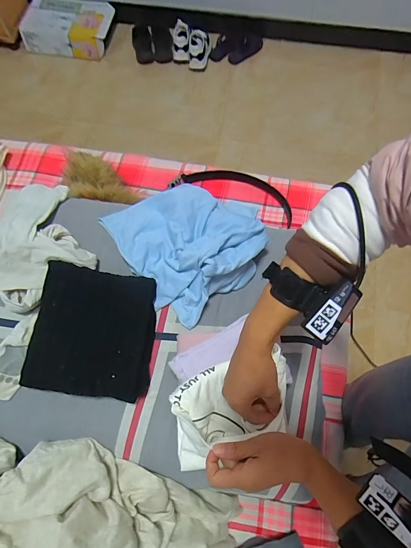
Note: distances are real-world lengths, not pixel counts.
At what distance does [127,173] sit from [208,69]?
1005mm

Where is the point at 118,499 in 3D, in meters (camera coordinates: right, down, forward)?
(-0.137, 0.356, 0.443)

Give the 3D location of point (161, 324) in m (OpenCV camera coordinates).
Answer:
(-0.071, 0.090, 0.517)

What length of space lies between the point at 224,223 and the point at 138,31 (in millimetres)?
1634

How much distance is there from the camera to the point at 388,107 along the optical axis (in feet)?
5.47

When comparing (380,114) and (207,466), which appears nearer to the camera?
(207,466)

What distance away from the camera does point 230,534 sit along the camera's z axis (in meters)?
0.58

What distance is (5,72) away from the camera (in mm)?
1716

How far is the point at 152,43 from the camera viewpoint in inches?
69.25

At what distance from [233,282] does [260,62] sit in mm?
1618

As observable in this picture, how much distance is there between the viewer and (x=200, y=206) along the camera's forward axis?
1.851ft

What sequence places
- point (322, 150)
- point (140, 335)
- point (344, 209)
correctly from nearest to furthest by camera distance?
1. point (344, 209)
2. point (140, 335)
3. point (322, 150)

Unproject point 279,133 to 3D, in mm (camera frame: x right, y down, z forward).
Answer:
(360, -640, 1581)

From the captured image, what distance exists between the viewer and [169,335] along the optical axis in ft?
1.68

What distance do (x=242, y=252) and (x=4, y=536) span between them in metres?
0.53

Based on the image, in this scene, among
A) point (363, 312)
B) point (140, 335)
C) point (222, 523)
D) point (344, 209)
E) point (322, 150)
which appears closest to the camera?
point (344, 209)

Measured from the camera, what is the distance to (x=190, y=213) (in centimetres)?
55.5

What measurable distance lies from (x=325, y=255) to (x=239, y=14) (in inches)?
69.14

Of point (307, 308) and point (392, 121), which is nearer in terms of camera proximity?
point (307, 308)

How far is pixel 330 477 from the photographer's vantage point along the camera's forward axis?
0.28m

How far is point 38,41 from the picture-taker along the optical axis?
1.75m

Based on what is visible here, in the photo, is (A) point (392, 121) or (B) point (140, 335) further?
(A) point (392, 121)

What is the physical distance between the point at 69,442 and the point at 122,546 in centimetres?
16.8
